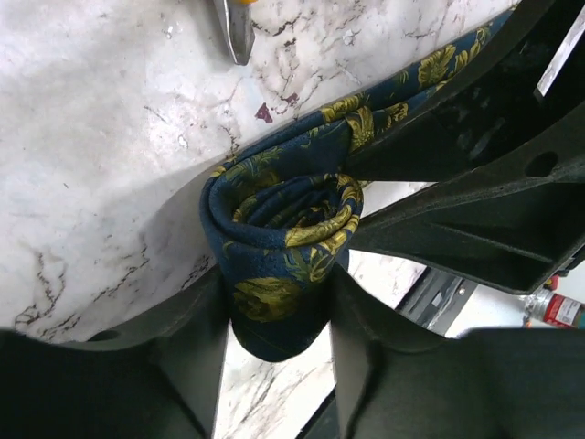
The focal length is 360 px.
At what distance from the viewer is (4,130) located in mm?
96

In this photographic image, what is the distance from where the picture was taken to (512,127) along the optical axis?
0.16 metres

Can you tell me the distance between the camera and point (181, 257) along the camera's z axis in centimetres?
14.6

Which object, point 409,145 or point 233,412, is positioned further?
point 233,412

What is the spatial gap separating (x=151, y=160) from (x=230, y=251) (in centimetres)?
4.6

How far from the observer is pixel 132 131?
0.389 ft

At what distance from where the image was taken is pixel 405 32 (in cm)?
20.1

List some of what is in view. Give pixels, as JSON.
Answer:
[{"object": "coil", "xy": [283, 229]}]

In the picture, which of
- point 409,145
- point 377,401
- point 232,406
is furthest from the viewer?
point 232,406

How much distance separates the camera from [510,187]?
0.12 meters

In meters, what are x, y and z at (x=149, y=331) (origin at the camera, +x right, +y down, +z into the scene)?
(-0.032, 0.023, 0.078)

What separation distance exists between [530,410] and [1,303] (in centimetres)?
13.4

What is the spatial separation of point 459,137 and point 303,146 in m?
0.07

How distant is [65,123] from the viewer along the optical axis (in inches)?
4.14

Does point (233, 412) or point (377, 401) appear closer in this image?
point (377, 401)

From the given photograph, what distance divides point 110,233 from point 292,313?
6.9 cm

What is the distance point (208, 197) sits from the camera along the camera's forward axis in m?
0.13

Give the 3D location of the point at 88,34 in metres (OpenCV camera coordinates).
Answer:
(-0.060, -0.055, 0.102)
